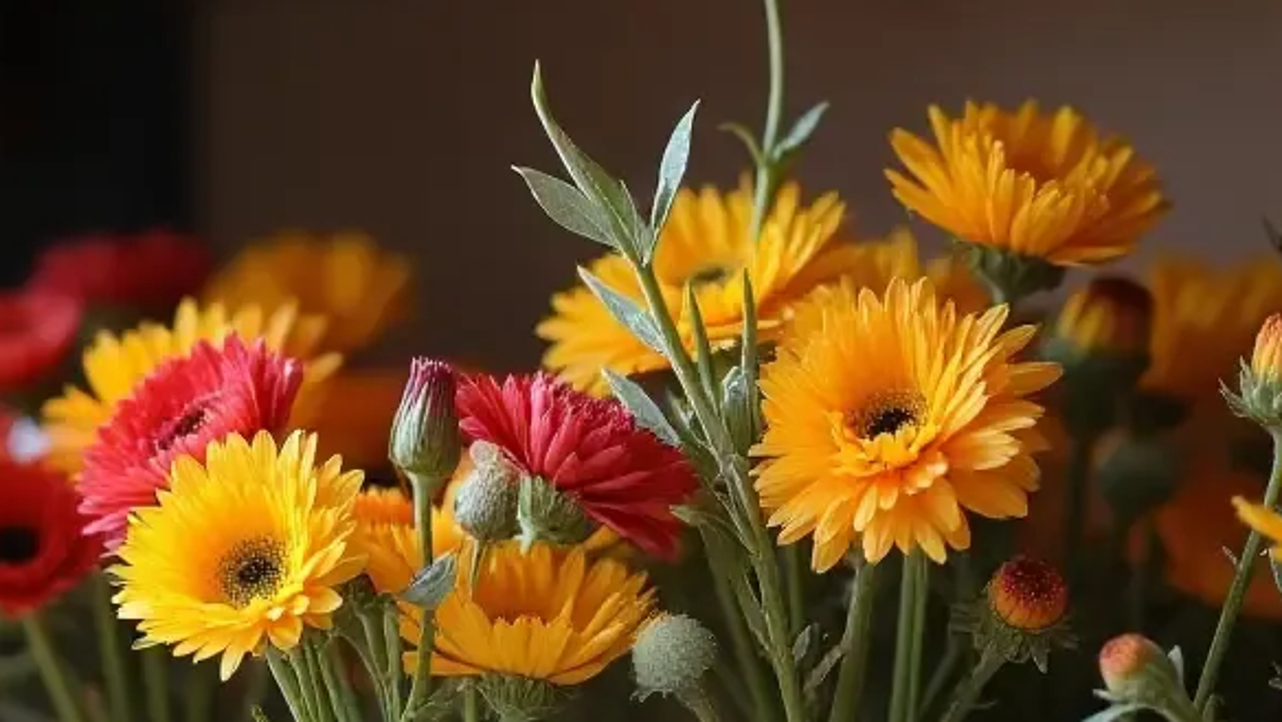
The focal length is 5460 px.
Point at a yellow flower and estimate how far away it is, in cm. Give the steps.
Pixel: (705, 266)
Opposite edges: (545, 356), (844, 207)
Apparent size = sqrt((844 - 545)^2 + (356 - 207)^2) = 334 px
True size ≈ 6.6 cm
Depth = focal length * true size / apparent size = 5460 * 6.6 / 334 = 107.9 cm
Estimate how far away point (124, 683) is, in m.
1.16
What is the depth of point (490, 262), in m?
1.35
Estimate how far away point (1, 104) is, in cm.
138.6
